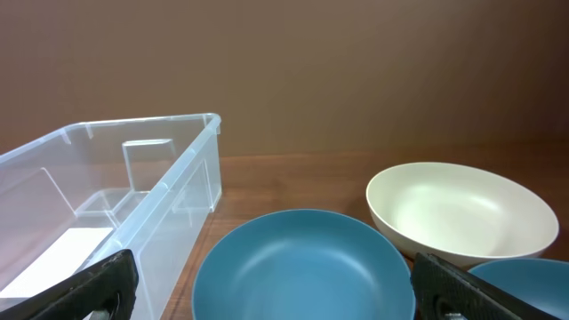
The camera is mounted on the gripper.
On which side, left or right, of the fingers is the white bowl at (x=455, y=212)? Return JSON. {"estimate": "right"}
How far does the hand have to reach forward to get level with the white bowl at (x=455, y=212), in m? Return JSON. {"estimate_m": 0.266}
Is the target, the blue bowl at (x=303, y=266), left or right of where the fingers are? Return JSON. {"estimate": "right"}
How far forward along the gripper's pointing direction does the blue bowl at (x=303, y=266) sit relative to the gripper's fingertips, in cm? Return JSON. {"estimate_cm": 18.3}
